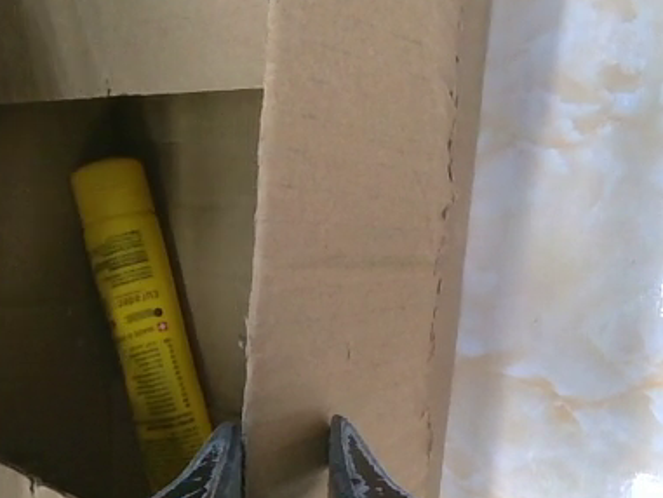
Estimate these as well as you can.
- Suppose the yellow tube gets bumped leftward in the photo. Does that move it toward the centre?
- no
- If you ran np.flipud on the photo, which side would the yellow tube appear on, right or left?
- left
